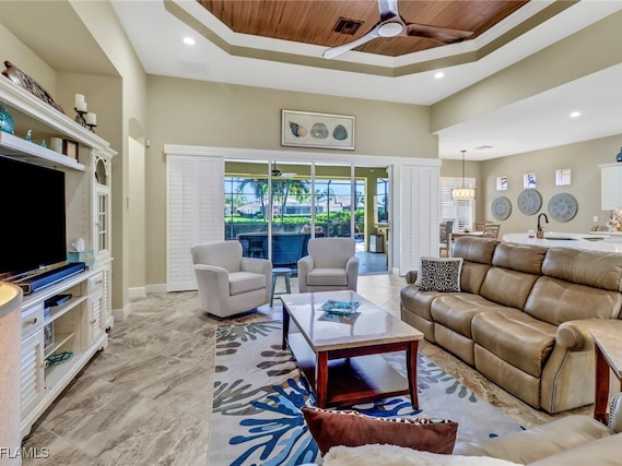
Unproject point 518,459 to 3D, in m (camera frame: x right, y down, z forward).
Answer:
(0.69, 0.76, 1.11)

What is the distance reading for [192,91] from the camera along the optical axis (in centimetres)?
548

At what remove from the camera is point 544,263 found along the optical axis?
2796mm

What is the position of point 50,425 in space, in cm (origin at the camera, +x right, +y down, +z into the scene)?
(-154, 114, 209)

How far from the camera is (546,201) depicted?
826 centimetres

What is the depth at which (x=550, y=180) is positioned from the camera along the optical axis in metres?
8.14

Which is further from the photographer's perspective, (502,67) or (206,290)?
(502,67)

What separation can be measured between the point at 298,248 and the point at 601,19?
5046mm

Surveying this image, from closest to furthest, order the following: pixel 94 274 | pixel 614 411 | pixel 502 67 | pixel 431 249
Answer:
pixel 614 411 < pixel 94 274 < pixel 502 67 < pixel 431 249

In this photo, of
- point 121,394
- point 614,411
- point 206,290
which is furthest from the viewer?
point 206,290

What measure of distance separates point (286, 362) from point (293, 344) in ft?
0.52

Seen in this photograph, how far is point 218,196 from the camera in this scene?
5683 millimetres

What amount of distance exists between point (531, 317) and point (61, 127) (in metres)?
3.83

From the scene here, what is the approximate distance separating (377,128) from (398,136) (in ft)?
1.51

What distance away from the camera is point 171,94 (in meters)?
5.38

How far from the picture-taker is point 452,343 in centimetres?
288

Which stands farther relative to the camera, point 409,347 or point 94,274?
point 94,274

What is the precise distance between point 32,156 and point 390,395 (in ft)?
9.74

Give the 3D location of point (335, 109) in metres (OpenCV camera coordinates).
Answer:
(0.44, -2.23, 6.16)

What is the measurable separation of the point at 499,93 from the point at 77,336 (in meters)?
5.90

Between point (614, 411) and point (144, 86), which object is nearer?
point (614, 411)

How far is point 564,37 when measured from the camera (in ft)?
13.0

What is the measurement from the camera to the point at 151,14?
3712 millimetres
